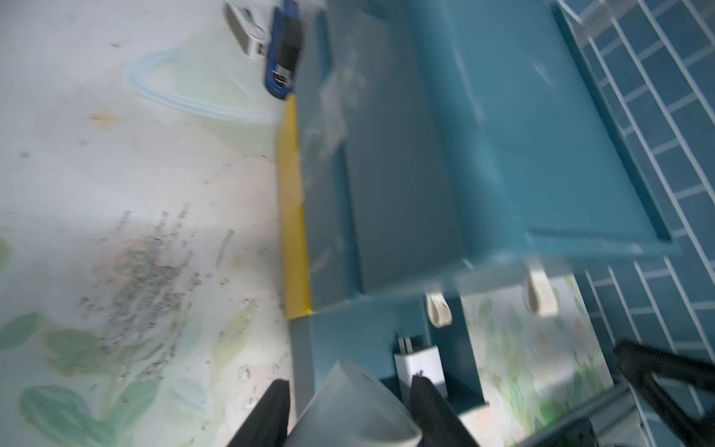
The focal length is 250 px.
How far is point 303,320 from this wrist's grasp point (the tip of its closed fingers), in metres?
0.132

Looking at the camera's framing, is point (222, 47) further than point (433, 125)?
Yes

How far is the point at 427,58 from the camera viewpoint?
3.78 inches

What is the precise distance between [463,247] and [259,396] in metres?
0.229

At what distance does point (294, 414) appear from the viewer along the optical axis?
23.3 centimetres

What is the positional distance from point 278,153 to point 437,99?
244 mm

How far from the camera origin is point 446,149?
0.087m

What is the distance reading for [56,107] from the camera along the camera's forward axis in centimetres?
21.7

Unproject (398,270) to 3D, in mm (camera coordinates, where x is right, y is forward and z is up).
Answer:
(20, 104, -13)

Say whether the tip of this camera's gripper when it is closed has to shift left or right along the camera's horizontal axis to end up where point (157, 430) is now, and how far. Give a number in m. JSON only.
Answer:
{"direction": "left", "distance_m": 0.147}

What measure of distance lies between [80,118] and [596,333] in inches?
37.00

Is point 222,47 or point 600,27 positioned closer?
point 222,47

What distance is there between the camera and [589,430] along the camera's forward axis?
1.318ft

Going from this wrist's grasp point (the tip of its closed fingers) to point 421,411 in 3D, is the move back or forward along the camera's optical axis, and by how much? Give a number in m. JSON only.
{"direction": "back", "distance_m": 0.017}

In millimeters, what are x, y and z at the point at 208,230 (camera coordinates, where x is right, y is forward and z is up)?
(-139, 244, 6)

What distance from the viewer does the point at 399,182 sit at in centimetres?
10.6

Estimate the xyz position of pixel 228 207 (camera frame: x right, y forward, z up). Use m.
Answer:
(-0.126, 0.260, 0.029)

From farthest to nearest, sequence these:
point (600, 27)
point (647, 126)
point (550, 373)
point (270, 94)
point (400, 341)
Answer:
point (600, 27) > point (647, 126) > point (550, 373) > point (270, 94) > point (400, 341)

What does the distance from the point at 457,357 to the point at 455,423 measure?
24.6 centimetres

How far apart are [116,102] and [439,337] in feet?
1.362

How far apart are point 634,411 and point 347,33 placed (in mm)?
800

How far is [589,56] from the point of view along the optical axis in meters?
0.603

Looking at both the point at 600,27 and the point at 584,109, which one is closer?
the point at 584,109

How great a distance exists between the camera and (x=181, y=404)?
0.654 ft

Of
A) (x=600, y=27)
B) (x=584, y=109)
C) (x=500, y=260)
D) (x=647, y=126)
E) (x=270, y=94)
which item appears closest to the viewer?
(x=500, y=260)

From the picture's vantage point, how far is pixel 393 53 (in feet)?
0.368

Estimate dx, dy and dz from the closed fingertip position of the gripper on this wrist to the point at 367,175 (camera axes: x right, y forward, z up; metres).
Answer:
(0.009, 0.031, 0.079)
